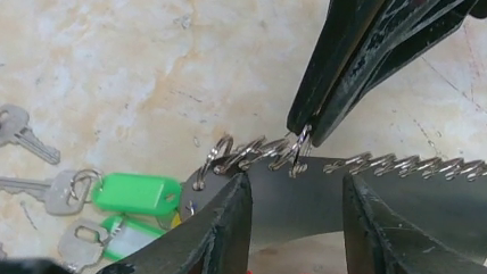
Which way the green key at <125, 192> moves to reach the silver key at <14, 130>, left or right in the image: left.
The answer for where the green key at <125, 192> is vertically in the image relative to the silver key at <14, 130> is down.
